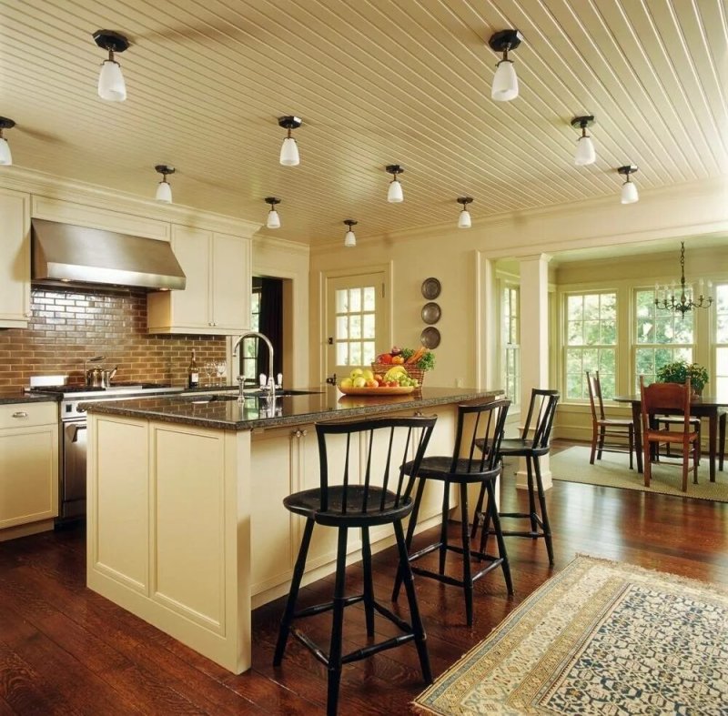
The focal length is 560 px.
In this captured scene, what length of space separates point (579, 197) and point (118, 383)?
13.7ft

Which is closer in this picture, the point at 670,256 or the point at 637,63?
the point at 637,63

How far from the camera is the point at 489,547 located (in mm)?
3416

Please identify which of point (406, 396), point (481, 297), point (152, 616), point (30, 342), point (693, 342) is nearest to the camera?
point (152, 616)

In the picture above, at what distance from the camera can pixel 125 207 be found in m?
4.56

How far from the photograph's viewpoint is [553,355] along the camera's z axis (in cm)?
774

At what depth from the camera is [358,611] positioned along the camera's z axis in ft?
8.40

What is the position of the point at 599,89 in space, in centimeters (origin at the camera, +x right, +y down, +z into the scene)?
(117, -134, 280)

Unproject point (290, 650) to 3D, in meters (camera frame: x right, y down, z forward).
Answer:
(-0.29, 1.16, 2.24)

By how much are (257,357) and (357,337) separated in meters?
1.48

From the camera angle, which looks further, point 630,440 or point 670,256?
point 670,256

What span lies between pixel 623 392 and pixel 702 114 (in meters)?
4.80

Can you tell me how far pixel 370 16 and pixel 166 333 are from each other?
140 inches

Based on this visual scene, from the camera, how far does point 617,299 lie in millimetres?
7270

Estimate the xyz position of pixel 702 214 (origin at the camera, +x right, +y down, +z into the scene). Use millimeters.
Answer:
(2580, -1097, 4297)

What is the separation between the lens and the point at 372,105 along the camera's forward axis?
116 inches

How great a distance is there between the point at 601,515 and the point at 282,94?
3445 millimetres

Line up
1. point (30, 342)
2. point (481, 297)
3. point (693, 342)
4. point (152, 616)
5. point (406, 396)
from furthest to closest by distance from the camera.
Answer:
point (693, 342)
point (481, 297)
point (30, 342)
point (406, 396)
point (152, 616)

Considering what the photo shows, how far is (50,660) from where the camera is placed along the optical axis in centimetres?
214

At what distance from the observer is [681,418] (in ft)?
19.1

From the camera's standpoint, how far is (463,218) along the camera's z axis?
452 cm

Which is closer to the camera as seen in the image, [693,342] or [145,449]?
[145,449]

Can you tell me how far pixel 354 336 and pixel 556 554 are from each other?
11.8 ft
